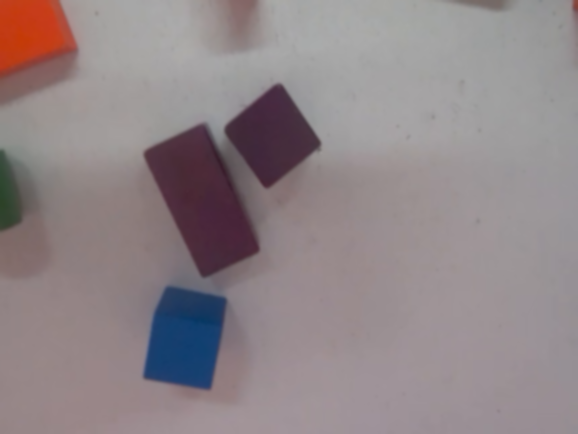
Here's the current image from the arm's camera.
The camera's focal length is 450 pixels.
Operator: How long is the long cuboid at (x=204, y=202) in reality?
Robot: 60 millimeters
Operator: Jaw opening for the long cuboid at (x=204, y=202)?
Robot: 30 millimeters
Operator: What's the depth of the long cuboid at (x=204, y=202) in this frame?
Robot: 200 millimeters
